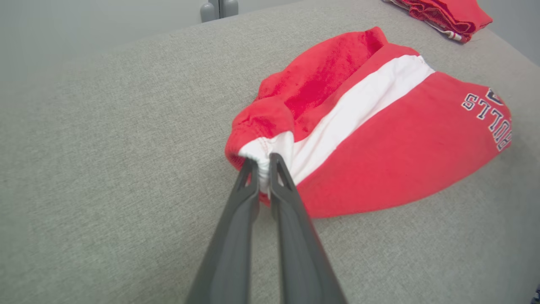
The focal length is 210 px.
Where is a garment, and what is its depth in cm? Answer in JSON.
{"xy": [381, 129], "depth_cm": 17.2}
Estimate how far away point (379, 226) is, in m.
0.18
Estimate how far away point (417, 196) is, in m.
0.16
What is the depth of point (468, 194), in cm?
20.4
